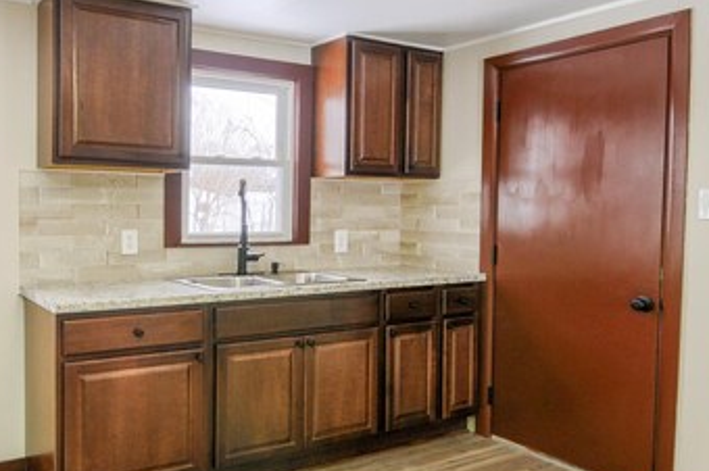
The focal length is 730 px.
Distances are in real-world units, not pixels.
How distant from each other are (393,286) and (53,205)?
5.45 ft

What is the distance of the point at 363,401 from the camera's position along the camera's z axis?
355 centimetres

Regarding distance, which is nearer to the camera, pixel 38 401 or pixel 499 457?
pixel 38 401

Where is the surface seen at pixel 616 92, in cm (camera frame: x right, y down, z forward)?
(115, -63, 341)

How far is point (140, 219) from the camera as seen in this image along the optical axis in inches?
136

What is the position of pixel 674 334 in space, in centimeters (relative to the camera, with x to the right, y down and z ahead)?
(132, 42, 318)

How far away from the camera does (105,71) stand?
2992 millimetres

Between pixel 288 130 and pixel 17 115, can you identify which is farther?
pixel 288 130

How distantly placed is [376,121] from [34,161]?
5.82 ft

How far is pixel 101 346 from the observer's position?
271cm

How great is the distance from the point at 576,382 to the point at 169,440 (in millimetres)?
1945

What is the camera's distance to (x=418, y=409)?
12.4 feet

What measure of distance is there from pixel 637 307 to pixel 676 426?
0.52 meters

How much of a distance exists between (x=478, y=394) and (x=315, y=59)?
6.75 feet

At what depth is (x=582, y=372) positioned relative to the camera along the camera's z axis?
3.55 m

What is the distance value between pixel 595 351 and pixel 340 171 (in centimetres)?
153

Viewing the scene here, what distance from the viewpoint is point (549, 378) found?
3.70 meters

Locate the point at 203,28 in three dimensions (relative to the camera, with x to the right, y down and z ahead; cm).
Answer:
(-76, -103, 362)

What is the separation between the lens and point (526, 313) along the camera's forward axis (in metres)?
3.82

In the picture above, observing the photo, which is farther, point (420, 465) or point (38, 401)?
point (420, 465)

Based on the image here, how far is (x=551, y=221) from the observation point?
3669 millimetres
